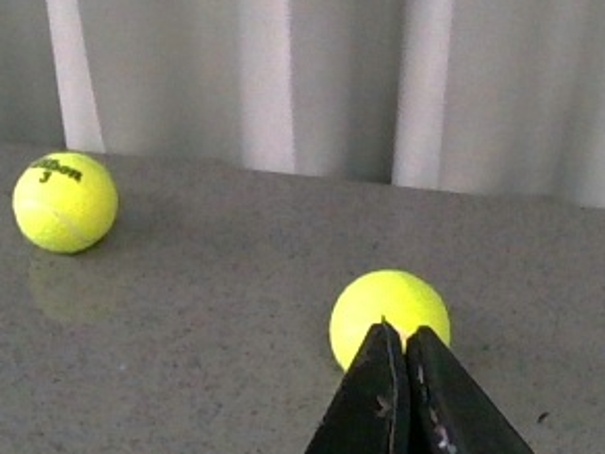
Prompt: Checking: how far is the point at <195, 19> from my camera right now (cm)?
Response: The depth is 64.1 cm.

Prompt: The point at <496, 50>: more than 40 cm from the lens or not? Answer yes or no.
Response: yes

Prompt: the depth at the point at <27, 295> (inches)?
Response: Approximately 21.5 in.

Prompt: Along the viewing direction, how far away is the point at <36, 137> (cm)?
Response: It's about 73.8 cm away.

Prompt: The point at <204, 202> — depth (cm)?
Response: It's 64.3 cm away.

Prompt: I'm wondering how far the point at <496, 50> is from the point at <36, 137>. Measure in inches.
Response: Roughly 16.1 in.

